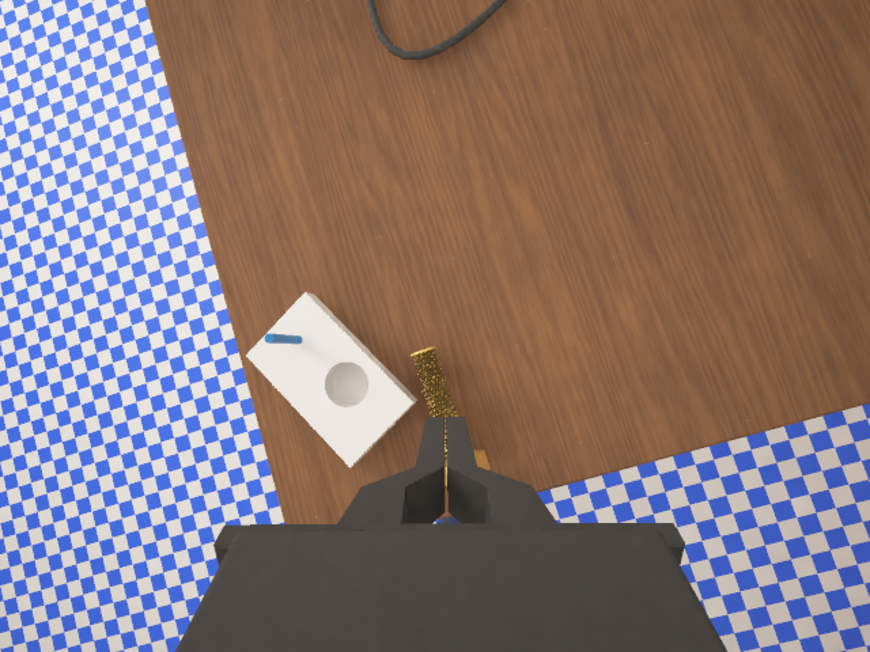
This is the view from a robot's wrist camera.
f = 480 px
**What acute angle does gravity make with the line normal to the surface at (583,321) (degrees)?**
0

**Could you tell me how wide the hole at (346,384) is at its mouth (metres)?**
0.033

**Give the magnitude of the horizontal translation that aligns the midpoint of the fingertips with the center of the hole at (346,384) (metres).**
0.095

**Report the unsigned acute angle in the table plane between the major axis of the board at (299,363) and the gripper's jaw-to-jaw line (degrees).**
45

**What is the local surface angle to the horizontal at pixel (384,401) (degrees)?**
0

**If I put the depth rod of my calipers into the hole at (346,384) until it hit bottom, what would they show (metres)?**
0.015

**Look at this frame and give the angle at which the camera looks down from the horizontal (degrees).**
81

